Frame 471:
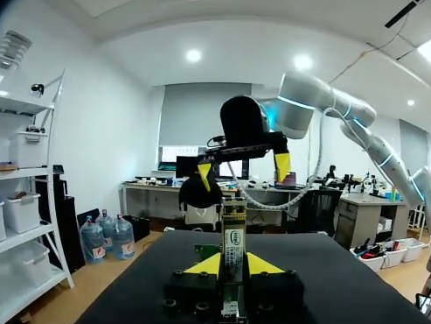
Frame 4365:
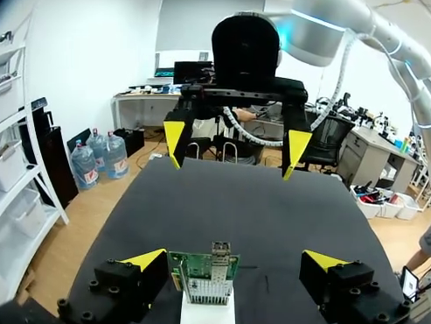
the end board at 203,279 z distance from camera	0.16 m.
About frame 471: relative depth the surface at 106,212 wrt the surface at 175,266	1.45 m.
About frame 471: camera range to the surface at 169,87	3.43 m.
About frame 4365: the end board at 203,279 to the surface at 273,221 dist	0.26 m.
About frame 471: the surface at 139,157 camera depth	3.15 m.
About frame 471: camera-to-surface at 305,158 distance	2.97 m.
